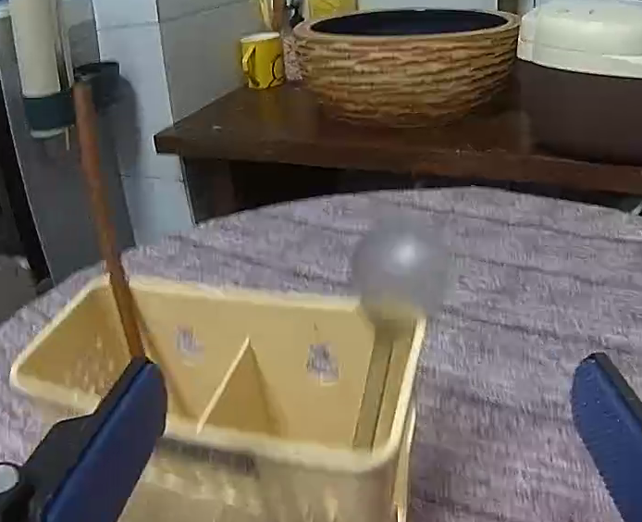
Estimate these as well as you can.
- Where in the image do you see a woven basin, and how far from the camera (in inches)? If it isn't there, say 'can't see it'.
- (409, 63), 29.3 inches
